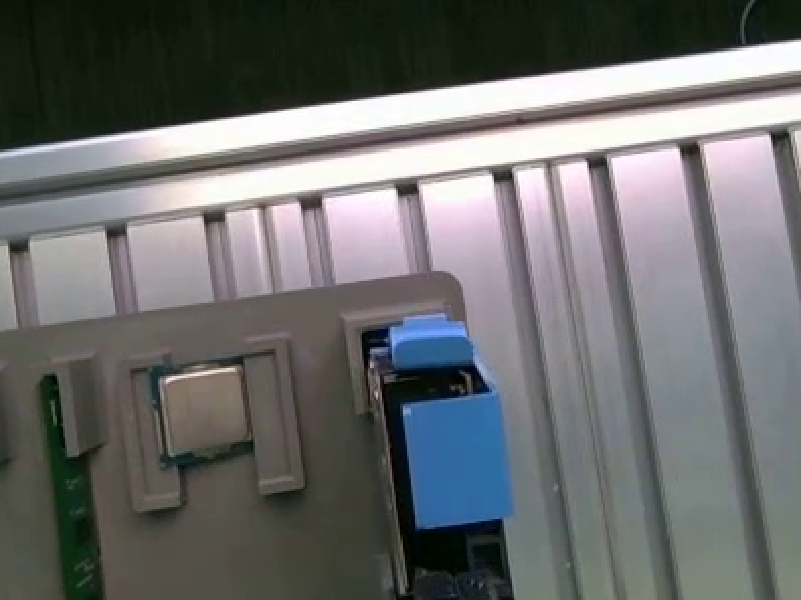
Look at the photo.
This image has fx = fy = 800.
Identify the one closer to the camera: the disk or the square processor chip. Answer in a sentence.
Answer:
Depth-wise, of the disk and the square processor chip, the nearer is the disk.
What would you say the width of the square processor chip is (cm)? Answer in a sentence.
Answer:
The width across the square processor chip works out to 3.3 cm.
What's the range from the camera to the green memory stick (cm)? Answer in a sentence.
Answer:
The camera sees the green memory stick at a depth of 28.7 cm.
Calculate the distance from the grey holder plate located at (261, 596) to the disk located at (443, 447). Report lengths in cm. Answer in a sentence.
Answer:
Taking depth into account, the grey holder plate and the disk are 18.2 cm apart.
